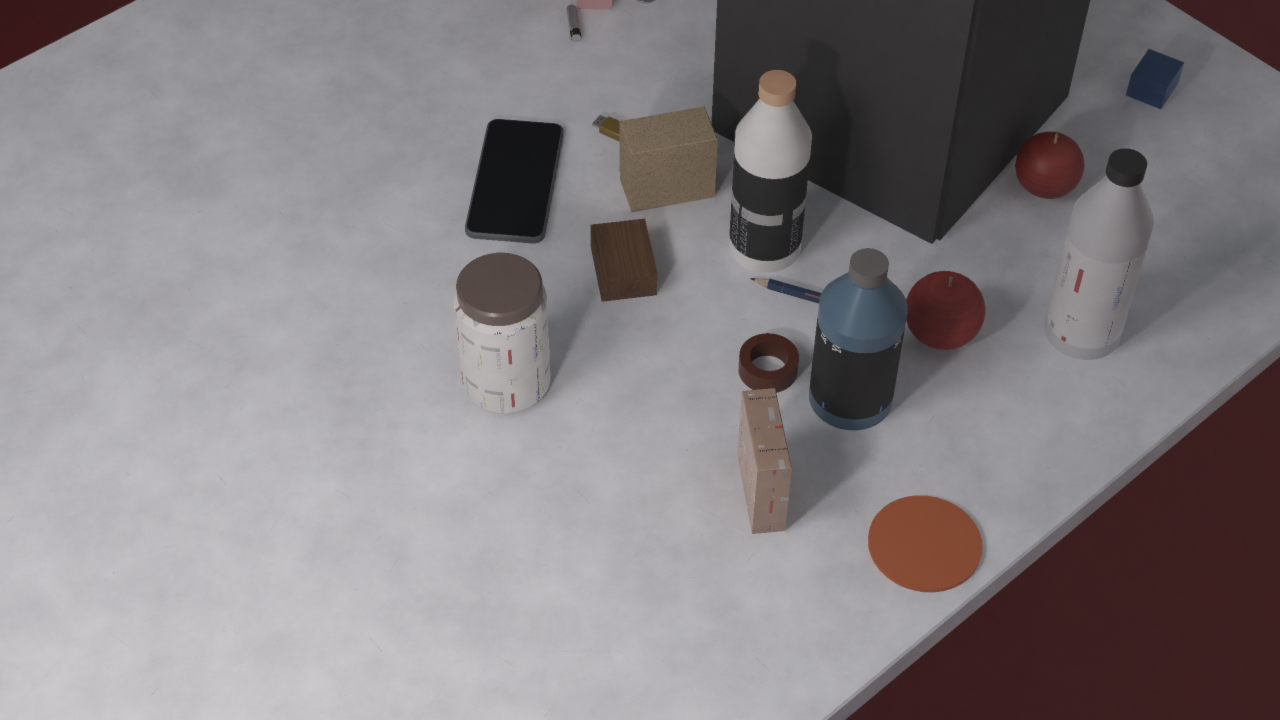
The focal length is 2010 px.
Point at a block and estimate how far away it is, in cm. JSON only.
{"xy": [623, 260], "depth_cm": 173.7}
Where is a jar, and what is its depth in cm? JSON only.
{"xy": [502, 332], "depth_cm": 158.3}
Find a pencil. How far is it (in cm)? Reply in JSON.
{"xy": [789, 289], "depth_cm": 174.5}
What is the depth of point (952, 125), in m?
1.68
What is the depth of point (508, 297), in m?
1.58
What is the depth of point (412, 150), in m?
1.86
